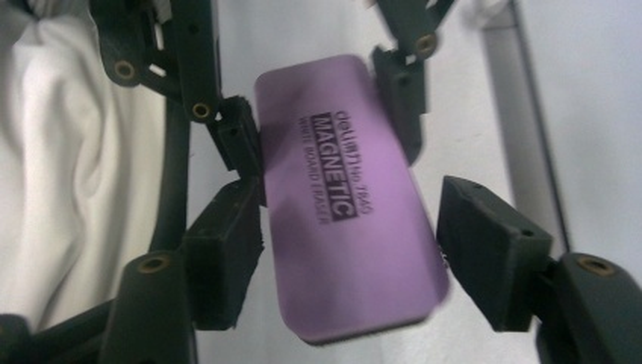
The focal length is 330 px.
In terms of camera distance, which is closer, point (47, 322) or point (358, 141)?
point (358, 141)

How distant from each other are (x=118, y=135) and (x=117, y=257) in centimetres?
10.4

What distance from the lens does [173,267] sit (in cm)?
6.3

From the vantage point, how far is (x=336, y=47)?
0.701 ft

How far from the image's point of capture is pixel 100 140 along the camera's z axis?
279 mm

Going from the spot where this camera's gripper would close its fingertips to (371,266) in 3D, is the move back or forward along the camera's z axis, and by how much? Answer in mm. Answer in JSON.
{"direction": "back", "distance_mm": 27}

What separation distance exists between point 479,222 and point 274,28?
0.643ft

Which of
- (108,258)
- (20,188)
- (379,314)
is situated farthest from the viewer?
(108,258)

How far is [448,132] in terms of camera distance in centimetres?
19.5

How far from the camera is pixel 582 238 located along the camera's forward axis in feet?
0.473

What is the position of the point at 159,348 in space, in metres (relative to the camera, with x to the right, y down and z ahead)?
(-0.022, 0.023, 0.045)

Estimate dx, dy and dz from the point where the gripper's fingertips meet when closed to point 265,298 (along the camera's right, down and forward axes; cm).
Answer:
(-4.0, 5.9, 7.3)

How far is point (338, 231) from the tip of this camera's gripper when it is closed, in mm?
25

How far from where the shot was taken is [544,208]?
180 mm

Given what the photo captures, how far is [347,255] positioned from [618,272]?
0.180 feet

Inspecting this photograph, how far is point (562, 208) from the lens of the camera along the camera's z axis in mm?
152

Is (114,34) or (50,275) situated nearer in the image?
(114,34)

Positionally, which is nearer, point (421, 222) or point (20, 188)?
point (421, 222)

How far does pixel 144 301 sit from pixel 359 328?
0.169 ft

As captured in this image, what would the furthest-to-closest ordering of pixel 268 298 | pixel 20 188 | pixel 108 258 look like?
pixel 108 258, pixel 20 188, pixel 268 298

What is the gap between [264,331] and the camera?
18.2 cm

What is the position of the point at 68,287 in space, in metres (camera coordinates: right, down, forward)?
(-0.191, 0.080, 0.248)

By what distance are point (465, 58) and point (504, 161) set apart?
0.069 metres

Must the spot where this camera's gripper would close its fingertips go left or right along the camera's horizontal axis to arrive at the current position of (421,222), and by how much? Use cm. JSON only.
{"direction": "right", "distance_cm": 1.9}

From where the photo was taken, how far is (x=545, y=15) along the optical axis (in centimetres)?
16.4

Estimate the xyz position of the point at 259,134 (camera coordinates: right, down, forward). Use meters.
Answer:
(-0.021, -0.016, 0.113)

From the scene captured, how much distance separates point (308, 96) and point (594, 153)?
128 mm
